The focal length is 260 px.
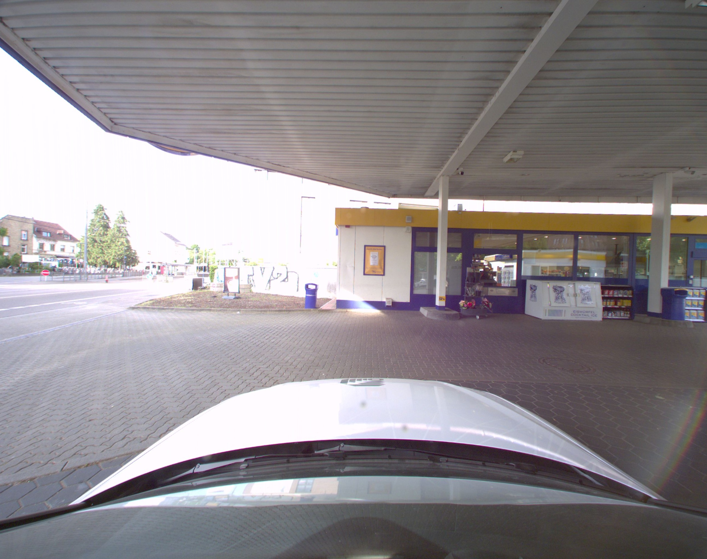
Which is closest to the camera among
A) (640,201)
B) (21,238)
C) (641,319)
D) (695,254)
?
(641,319)

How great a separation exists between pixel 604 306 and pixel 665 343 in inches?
138

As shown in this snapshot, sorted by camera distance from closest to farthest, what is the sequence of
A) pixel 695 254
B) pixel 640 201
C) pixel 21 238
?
pixel 695 254 < pixel 640 201 < pixel 21 238

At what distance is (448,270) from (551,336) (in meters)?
3.72

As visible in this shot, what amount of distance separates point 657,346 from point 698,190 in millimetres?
8539

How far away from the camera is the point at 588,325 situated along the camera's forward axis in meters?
7.45

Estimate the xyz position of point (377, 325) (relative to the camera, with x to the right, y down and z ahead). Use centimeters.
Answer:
(52, 127, 718)

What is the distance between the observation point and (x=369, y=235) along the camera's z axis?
30.7 ft

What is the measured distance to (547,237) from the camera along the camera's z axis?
10.5m

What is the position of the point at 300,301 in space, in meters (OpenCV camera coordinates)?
(-2.72, 1.09, 12.45)

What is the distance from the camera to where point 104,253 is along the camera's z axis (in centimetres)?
6141

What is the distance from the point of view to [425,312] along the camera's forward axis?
8.41m

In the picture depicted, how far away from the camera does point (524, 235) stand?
998 cm

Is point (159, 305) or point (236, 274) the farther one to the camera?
point (236, 274)

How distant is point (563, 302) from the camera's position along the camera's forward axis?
26.9 feet

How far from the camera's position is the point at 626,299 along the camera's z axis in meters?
8.68

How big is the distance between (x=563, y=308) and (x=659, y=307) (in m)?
2.92

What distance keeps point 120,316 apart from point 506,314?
13782mm

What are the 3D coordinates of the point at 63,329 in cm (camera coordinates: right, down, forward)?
(-833, 143, 749)

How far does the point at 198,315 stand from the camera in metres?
9.30

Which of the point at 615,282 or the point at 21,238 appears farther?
the point at 21,238

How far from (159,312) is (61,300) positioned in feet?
30.2
